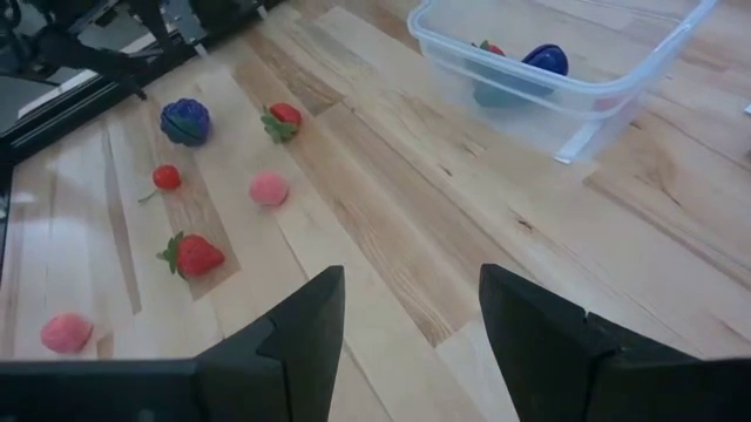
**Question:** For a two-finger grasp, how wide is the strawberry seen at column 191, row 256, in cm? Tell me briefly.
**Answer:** Probably around 4.0 centimetres.

